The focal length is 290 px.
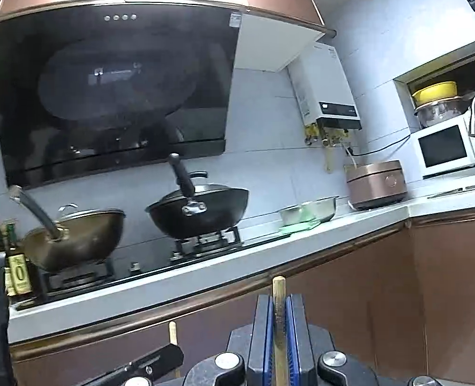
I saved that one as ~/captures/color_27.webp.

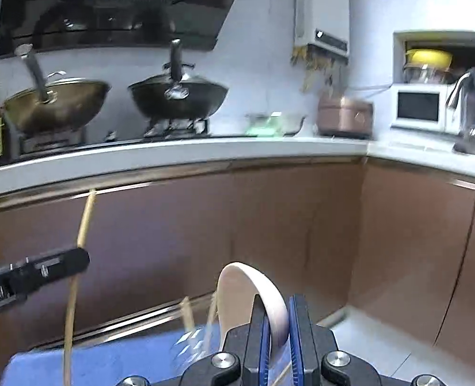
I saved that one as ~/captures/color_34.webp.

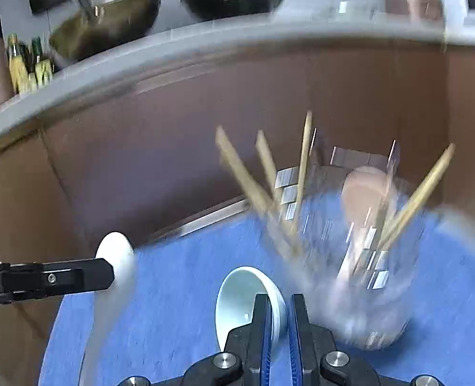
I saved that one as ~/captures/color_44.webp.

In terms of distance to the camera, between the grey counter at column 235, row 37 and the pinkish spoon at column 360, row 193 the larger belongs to the grey counter.
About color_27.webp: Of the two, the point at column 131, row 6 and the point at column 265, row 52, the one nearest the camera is the point at column 131, row 6.
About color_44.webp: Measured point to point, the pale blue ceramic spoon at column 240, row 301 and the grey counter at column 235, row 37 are 0.512 meters apart.
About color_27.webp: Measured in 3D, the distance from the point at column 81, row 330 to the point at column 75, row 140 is 0.717 meters.
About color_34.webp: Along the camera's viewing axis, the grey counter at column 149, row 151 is 0.573 meters out.
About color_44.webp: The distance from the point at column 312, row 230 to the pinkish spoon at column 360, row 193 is 0.053 meters.
